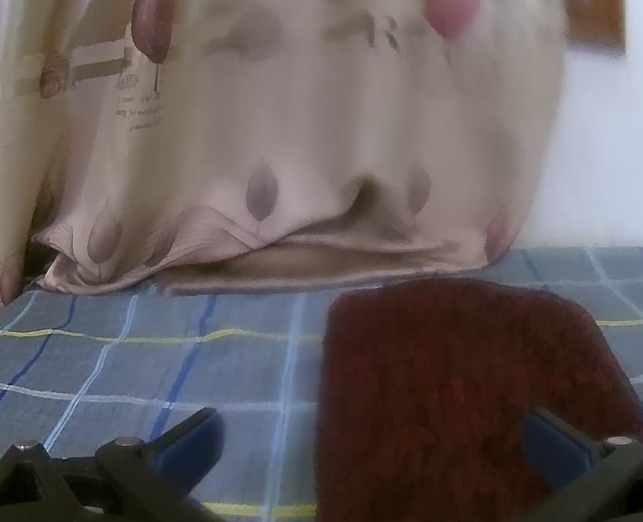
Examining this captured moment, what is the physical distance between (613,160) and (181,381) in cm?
66.5

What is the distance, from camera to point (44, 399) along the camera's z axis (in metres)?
0.387

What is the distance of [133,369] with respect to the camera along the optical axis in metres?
0.432

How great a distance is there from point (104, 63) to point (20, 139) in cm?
17.5

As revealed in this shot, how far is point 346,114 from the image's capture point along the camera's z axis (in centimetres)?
57.7

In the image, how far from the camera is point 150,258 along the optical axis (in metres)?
0.624

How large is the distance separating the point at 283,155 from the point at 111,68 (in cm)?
32.0

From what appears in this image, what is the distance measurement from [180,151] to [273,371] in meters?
0.374

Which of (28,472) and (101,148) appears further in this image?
(101,148)

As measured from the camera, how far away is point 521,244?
661 mm

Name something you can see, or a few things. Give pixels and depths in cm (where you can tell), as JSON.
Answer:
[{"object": "blue checked cloth", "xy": [132, 360], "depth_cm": 44.6}, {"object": "dark red knitted garment", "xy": [459, 397]}]

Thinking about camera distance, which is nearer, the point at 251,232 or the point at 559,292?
the point at 559,292

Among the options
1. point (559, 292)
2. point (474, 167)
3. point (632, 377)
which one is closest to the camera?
point (632, 377)

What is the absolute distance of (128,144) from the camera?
0.537 metres

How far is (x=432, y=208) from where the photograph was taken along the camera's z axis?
0.658 m

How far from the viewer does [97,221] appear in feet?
1.850

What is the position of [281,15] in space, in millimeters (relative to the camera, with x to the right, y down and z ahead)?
(-64, -347, 589)

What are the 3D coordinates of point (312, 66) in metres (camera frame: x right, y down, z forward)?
(-0.018, -0.267, 0.598)
